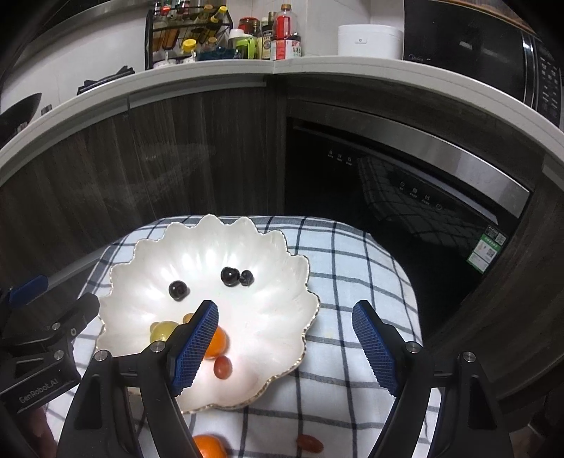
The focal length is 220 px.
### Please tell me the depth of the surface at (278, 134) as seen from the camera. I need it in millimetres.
Approximately 594 mm

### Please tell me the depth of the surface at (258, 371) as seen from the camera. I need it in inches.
Approximately 8.1 in

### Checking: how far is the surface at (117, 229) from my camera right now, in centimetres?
Approximately 44.3 cm

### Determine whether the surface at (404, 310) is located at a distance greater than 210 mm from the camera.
Yep

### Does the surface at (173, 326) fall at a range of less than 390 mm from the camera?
Yep

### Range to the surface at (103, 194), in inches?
Approximately 14.7 in

